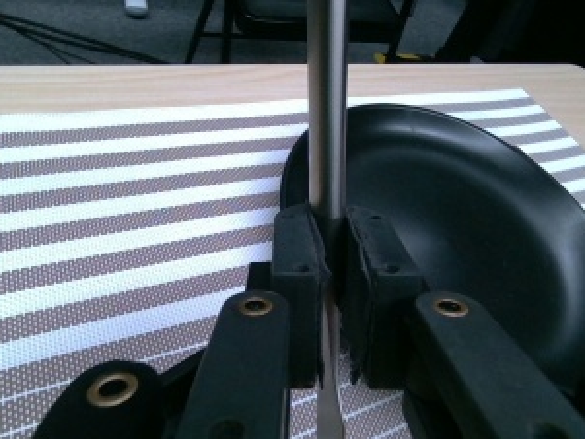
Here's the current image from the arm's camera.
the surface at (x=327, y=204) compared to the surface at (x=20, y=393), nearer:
the surface at (x=327, y=204)
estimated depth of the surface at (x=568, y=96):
43 centimetres
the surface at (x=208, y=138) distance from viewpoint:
27 centimetres
